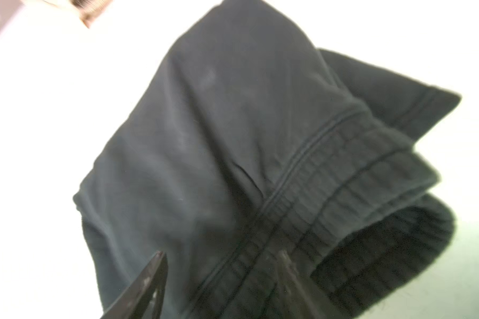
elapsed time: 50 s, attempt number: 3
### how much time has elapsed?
50 s

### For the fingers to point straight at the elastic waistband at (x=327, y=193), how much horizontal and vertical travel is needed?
57 mm to the right / 28 mm up

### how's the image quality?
bright, washed-out background and a bit blurry

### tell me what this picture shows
a dark piece of clothing, probably shorts, lies crumpled on a bright pale surface with gripper fingertips at the bottom edge.

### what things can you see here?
a dark garment with a gathered elastic band, a pale surface under it, two dark gripper fingertips and a bit of something brownish at the top left.

